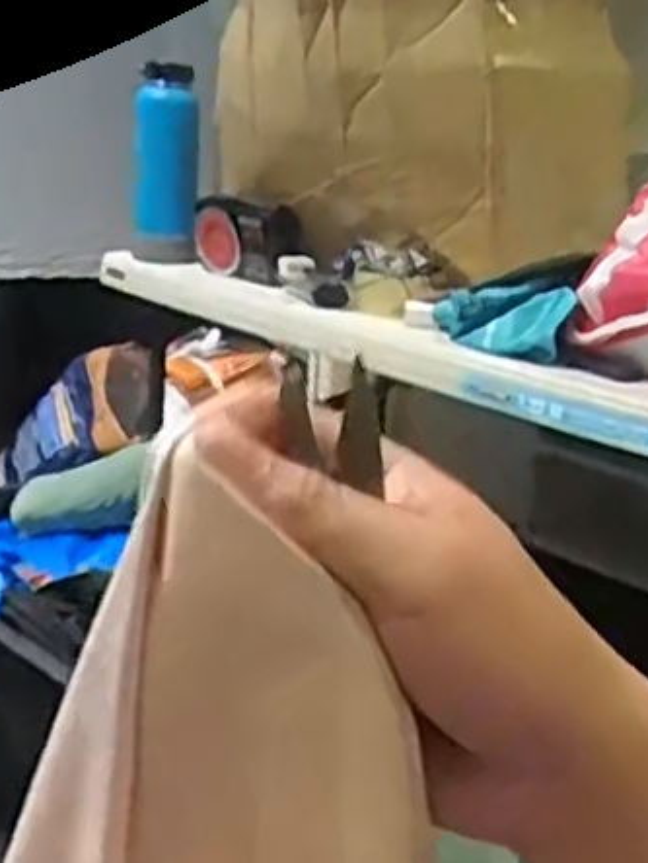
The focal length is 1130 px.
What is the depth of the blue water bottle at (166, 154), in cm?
161.0
